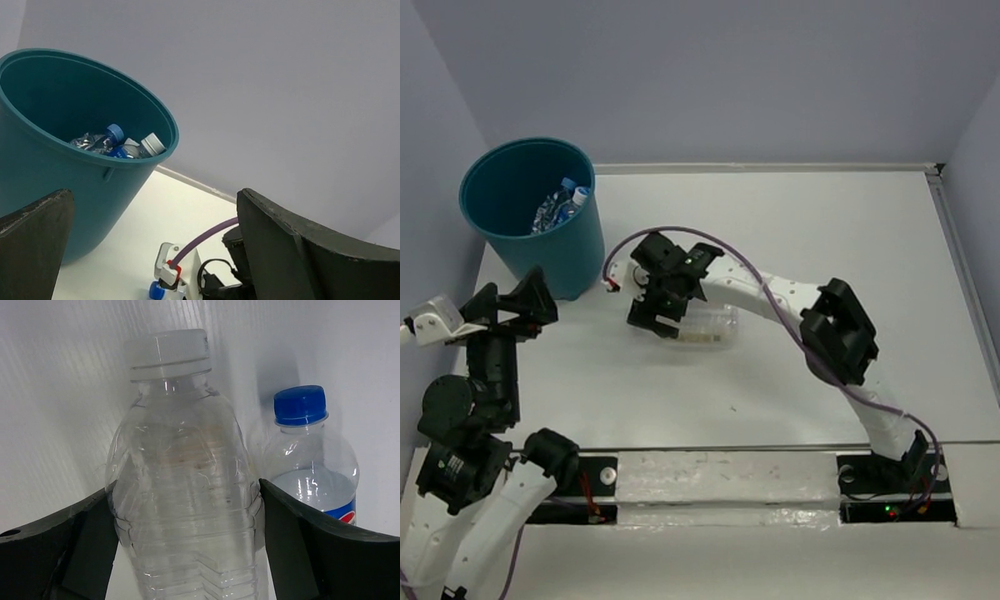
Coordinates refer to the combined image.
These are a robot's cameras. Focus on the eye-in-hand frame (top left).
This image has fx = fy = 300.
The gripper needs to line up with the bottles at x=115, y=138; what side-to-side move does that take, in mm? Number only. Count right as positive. -78
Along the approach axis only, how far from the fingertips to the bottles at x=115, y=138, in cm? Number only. 25.9
